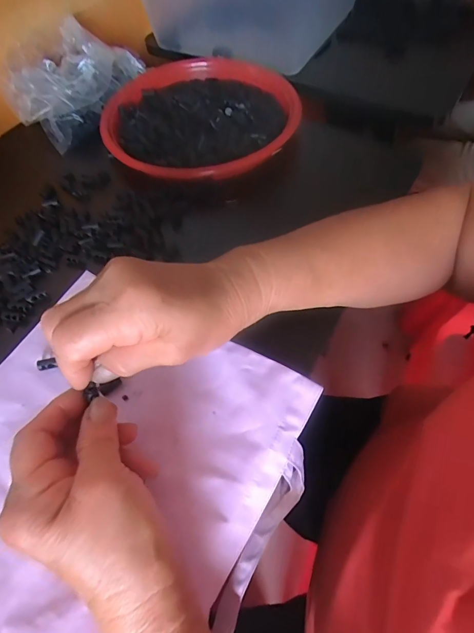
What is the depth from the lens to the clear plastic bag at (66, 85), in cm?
48.5
